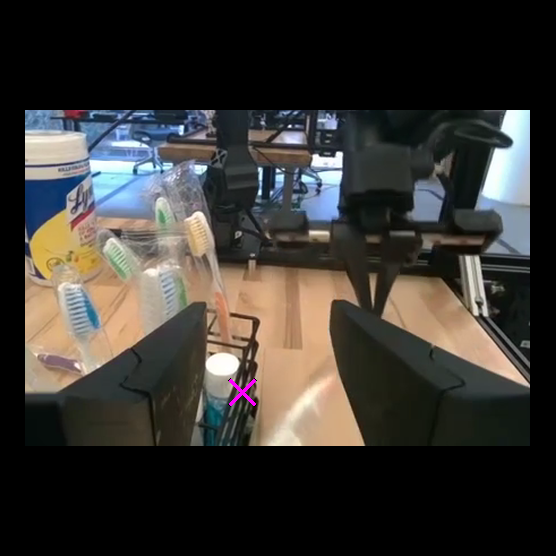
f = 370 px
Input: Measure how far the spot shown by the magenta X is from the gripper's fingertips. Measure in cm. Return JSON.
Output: {"answer_cm": 17.2}
